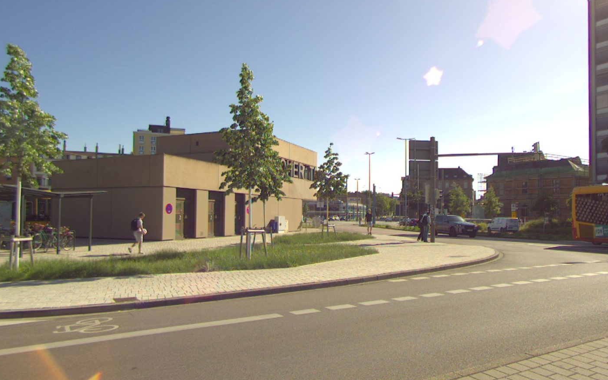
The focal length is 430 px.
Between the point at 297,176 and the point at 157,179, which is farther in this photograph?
the point at 297,176

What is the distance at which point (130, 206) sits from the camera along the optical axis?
23.9 metres

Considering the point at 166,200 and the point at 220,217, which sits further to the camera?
the point at 220,217

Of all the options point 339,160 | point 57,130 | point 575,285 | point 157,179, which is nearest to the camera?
point 575,285

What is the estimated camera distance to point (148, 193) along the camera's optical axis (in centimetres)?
2340

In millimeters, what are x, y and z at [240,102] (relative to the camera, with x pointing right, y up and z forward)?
(-2037, 2699, 13869)

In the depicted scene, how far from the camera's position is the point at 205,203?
26.6 meters

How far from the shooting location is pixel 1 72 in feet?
36.8

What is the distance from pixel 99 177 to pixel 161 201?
15.9ft

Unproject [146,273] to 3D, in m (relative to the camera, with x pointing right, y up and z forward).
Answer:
(-3.84, -1.95, 10.34)

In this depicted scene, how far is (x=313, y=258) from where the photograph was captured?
44.8ft

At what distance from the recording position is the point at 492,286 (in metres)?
8.42

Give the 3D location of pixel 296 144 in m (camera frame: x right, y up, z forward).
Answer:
(-0.73, 3.95, 39.21)

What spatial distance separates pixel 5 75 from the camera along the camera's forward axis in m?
11.3

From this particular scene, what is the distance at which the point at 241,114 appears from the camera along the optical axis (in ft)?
43.7

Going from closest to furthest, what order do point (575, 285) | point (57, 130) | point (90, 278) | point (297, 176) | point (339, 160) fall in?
point (575, 285)
point (90, 278)
point (57, 130)
point (339, 160)
point (297, 176)

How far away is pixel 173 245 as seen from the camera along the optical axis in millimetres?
18221

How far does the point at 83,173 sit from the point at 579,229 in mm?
28373

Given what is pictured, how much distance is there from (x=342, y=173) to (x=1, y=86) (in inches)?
744

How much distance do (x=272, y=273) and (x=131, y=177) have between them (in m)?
16.8

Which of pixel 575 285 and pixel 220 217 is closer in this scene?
pixel 575 285

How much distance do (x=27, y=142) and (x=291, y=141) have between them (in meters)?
27.7

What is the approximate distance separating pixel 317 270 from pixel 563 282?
5.27 m
